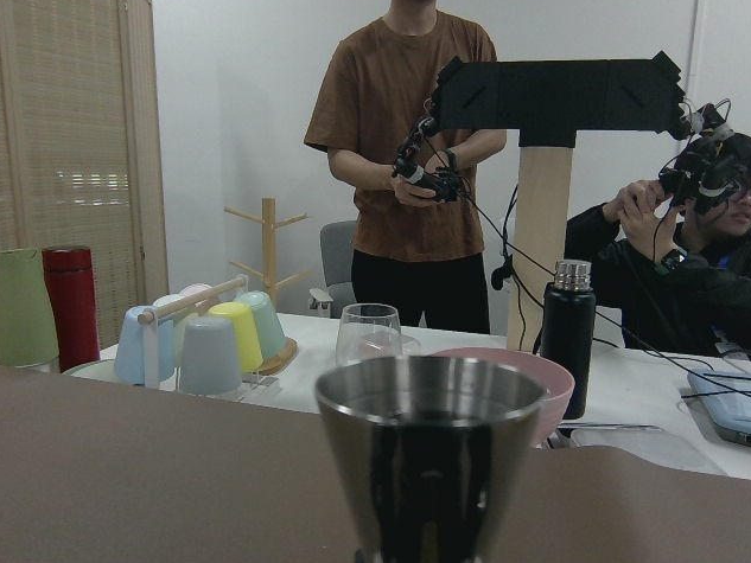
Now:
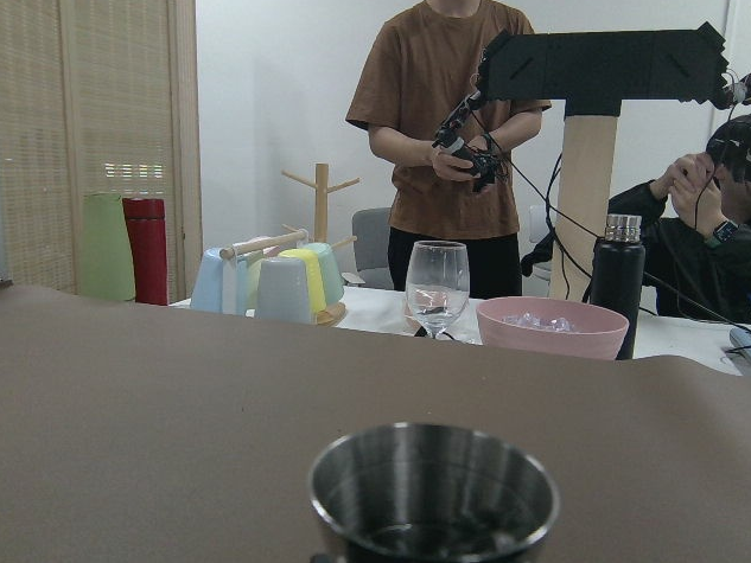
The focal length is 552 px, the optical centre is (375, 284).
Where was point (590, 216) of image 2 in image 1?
[545, 253]
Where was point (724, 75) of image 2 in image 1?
[681, 104]
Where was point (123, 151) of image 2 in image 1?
[75, 172]
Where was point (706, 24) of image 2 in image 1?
[661, 53]
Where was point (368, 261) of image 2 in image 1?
[337, 275]
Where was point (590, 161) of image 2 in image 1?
[545, 194]
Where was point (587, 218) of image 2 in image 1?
[542, 255]
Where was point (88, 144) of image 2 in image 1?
[34, 167]
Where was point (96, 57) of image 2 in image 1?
[41, 76]
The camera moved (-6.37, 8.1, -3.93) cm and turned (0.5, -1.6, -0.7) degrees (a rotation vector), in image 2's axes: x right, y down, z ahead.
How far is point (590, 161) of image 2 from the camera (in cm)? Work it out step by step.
Same point in image 1: (545, 194)
Lens distortion: small
With the camera's turn undone = (545, 194) rotated by (-0.5, 1.6, 0.7) degrees = (563, 200)
Shift in y = 200 - 161 = 39 px
Pixels from centre = 200 - 284 = -84 px
Depth = (focal length * move down - pixels from centre * move ahead) / shift = (552 * 8.1 - (-84) * (-3.93)) / 39 = (4471.2 - 330.12) / 39 = 4141.08 / 39 = 106.2 cm
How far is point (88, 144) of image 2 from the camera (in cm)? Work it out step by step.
Same point in image 1: (34, 167)
Lens distortion: small
With the camera's turn undone = (34, 167) rotated by (-0.5, 1.6, 0.7) degrees = (57, 170)
Shift in x = 57 - 88 = -31 px
Pixels from centre = 57 - 375 = -318 px
Depth = (focal length * move right - pixels from centre * move ahead) / shift = (552 * (-6.37) - (-318) * (-3.93)) / (-31) = (-3516.24 - 1249.74) / (-31) = -4765.98 / (-31) = 153.7 cm
